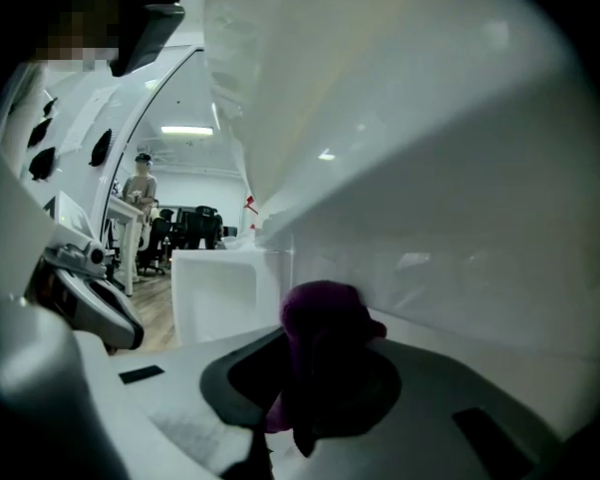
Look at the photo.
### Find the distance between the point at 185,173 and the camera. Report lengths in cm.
370.1 cm

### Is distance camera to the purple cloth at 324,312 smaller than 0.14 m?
yes

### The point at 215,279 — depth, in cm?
24.4 cm

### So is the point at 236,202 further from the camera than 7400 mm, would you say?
no

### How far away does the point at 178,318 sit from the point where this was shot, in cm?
26.8 cm

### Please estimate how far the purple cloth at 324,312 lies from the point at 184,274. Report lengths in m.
0.322 m

